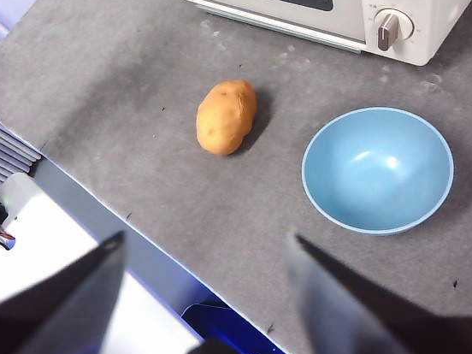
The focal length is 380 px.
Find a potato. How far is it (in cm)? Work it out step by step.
Pixel: (226, 117)
Edge pixels: (203, 149), (248, 82)
Apparent size = √((248 − 203)² + (149 − 82)²) = 81 px
True size ≈ 9.4 cm
Distance from the camera = focal length × true size ÷ apparent size = 380 × 9.4 ÷ 81 = 44.1 cm
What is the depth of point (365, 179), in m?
0.387
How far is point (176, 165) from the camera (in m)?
0.493
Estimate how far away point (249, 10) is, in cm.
50.5
